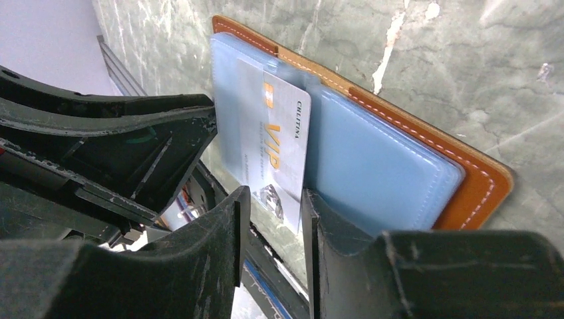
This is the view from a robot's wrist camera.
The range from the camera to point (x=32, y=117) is 0.128 m.
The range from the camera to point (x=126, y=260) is 0.043 m.
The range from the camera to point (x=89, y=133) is 0.140 m.
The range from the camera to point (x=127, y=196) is 0.163 m.
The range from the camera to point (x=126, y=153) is 0.162 m.
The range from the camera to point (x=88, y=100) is 0.172 m.
